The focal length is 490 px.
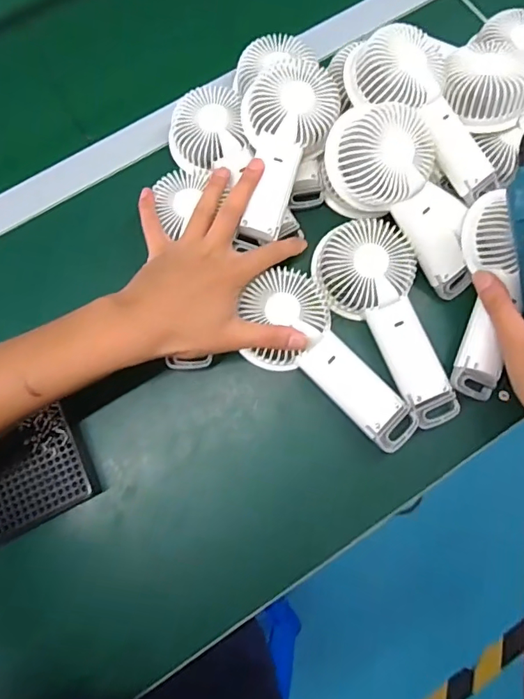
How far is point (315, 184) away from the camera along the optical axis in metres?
0.444

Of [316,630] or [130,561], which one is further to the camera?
[316,630]

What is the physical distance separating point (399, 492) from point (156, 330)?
0.240 metres

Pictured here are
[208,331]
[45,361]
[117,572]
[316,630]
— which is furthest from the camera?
[316,630]

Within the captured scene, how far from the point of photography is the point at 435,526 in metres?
1.036

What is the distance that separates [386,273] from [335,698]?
0.971m

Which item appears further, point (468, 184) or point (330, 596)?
point (330, 596)

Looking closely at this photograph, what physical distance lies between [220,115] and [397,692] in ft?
3.626

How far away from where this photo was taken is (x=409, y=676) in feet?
3.428

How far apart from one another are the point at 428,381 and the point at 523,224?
0.464ft

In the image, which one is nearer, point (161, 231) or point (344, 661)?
point (161, 231)

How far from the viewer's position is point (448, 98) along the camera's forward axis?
42.0 cm

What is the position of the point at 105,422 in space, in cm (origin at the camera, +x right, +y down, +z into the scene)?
(-13.5, 6.0, 42.4)

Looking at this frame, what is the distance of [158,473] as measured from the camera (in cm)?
42.8

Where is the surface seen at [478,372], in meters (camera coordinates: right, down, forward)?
(0.176, 0.016, 0.414)

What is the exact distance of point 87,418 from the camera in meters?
0.421

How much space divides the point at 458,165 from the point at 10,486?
1.514 feet

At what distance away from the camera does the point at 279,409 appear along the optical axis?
434 millimetres

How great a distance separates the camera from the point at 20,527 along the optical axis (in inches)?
15.48

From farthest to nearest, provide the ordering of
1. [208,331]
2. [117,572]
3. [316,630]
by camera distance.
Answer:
[316,630], [117,572], [208,331]

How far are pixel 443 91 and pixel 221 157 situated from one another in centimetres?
20.7

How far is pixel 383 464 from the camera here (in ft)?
1.385

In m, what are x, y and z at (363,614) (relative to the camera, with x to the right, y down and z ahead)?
(0.198, 0.514, 1.054)
